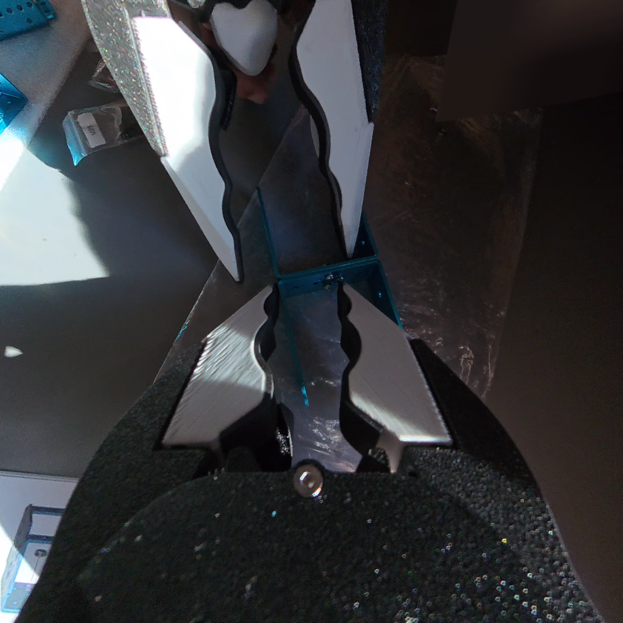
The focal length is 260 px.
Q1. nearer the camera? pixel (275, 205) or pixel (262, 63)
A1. Pixel (262, 63)

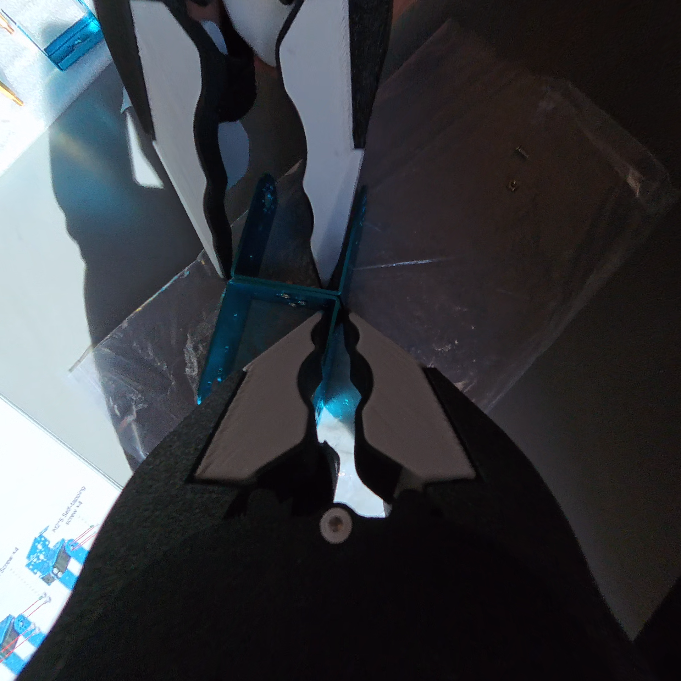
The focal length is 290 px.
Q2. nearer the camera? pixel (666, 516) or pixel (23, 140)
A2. Pixel (666, 516)

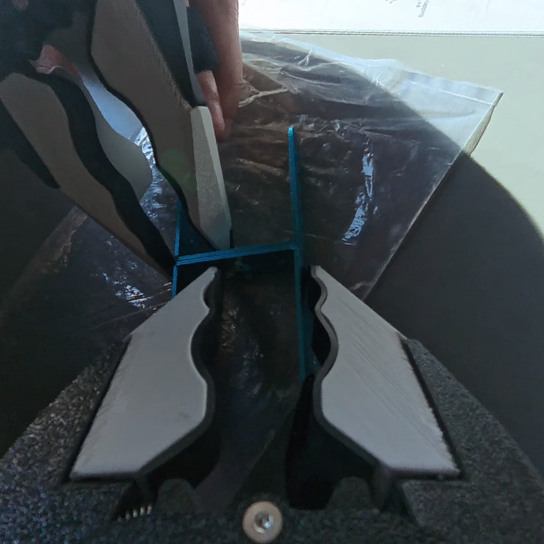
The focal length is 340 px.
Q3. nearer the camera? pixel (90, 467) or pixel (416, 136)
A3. Pixel (90, 467)

